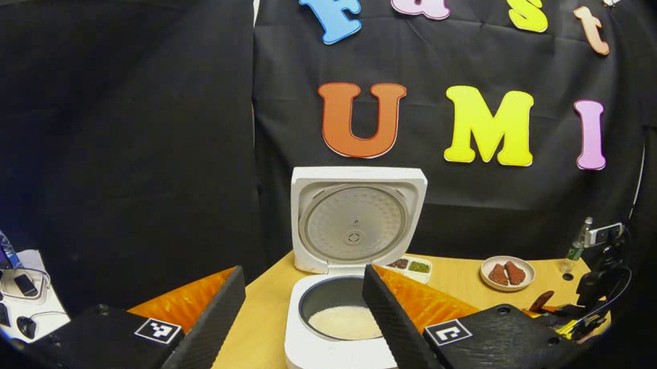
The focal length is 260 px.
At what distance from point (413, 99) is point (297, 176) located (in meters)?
0.607

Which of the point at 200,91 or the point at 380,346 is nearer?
the point at 380,346

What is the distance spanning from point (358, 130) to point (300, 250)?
1.828 ft

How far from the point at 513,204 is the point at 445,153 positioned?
0.335 m

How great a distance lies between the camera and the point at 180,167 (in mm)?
723

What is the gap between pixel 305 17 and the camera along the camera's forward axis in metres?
0.802

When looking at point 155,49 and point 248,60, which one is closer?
point 155,49

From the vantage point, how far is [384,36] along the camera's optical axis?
2.475ft

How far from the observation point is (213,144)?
80.8cm

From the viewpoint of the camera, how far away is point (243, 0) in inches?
28.72

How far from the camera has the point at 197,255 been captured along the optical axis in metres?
0.819

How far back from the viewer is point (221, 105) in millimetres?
799

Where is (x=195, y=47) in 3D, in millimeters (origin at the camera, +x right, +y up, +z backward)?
(-438, 505, -649)

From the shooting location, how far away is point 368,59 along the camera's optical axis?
2.612 ft

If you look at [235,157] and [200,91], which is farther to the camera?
[235,157]

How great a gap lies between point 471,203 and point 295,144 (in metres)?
0.681

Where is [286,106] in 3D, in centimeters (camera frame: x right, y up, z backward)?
(-15.6, 32.8, -91.0)

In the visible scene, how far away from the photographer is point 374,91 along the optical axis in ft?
2.685

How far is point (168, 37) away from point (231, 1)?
0.340 m

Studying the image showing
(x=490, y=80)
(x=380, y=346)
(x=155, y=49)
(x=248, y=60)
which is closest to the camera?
(x=380, y=346)

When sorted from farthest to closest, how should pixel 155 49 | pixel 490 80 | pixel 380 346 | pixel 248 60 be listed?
pixel 248 60
pixel 490 80
pixel 155 49
pixel 380 346

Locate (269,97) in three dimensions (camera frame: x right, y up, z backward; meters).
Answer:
(-0.224, 0.372, -0.909)

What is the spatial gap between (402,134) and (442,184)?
23.4 centimetres
